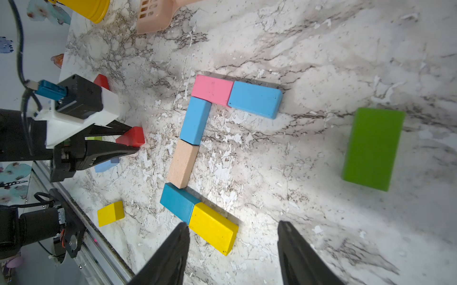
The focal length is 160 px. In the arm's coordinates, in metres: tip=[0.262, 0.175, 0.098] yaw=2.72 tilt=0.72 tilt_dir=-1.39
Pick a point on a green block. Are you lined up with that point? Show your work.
Green block: pixel (373, 147)
Spot straight below the gripper: (267, 199)
Offset right in the image ≈ 0.090 m
Offset up in the image ≈ 0.051 m
Image right, in the arm's axes = (cos(yaw), sin(yaw)) = (cos(2.72), sin(2.72)) = (-0.912, 0.409)
Image up, in the arm's axes = (-sin(yaw), cos(yaw)) = (-0.409, -0.912)
Move = offset right × image right + offset up × image up = 0.090 × (-0.912, 0.409) + 0.051 × (-0.409, -0.912) = (-0.103, -0.010) m
Target = tip + move = (0.262, 0.175) + (-0.103, -0.010) = (0.159, 0.165) m
Distance to move = √((-0.103)² + (-0.010)²) = 0.103 m
Lined up (within 0.02 m)? 0.103 ≥ 0.02, so no
